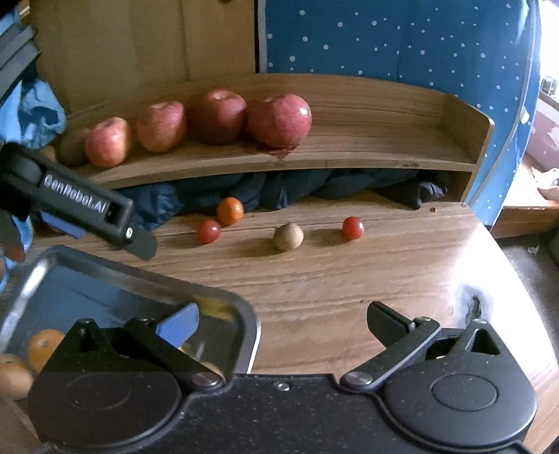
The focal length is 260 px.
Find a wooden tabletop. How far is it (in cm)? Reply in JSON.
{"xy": [349, 297], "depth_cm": 23.0}
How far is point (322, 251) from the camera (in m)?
0.268
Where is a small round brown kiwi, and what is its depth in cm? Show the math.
Pixel: (287, 236)
Opposite edges: (273, 243), (303, 231)
Size in pixels = √((303 - 273)² + (243 - 231)²) = 32 px
Actual size ≈ 3.1 cm
Distance from the camera = focal length × actual size / size in pixels = 260 × 3.1 / 32 = 25.2 cm
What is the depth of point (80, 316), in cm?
20.1
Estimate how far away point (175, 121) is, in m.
0.253
